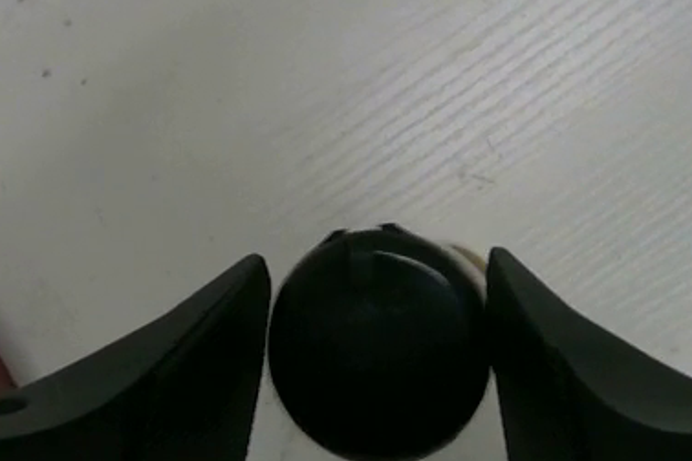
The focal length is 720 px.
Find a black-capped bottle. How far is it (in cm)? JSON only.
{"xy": [374, 361], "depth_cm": 12.1}
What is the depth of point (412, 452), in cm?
12.1
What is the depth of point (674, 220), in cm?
22.2
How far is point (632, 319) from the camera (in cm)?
22.1
